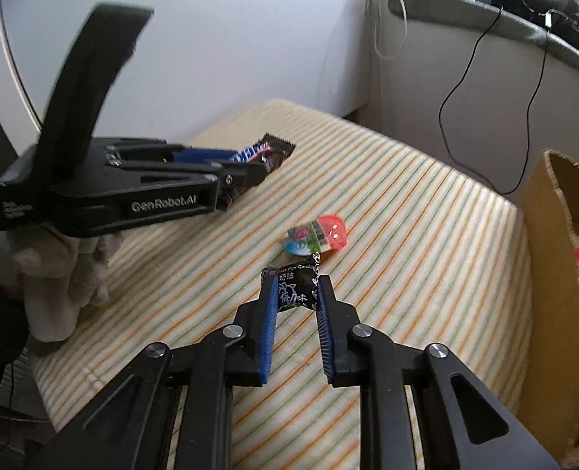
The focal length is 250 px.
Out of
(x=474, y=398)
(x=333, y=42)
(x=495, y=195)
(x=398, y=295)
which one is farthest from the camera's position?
(x=333, y=42)

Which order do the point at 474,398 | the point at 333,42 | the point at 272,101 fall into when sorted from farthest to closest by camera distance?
the point at 333,42 → the point at 272,101 → the point at 474,398

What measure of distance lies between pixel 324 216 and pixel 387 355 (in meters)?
0.12

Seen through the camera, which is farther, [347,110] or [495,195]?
[347,110]

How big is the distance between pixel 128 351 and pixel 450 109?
0.60 meters

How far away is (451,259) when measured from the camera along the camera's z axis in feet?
0.50

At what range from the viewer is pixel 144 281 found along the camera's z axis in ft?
0.55

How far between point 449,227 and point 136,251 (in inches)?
9.98

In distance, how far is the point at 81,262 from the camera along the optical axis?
0.11 meters

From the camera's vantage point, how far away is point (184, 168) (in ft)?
0.37

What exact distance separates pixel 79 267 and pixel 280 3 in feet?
1.32

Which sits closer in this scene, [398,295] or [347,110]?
[398,295]

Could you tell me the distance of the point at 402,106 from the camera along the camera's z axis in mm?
471

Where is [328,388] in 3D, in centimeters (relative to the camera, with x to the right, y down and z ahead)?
(2.0, 8.3, 11.7)

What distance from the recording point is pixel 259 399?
0.380ft

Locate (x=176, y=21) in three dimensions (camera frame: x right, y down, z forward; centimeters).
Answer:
(-13.5, -24.5, 19.3)

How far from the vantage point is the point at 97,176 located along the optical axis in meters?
0.08

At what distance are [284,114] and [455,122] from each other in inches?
14.34

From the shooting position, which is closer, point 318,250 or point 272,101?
point 318,250

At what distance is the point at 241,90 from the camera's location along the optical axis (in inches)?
12.60

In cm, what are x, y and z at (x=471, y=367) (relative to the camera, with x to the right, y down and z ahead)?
(10.8, 8.2, 10.6)

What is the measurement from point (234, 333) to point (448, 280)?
14.0cm

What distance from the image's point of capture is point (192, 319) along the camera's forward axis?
0.15 metres
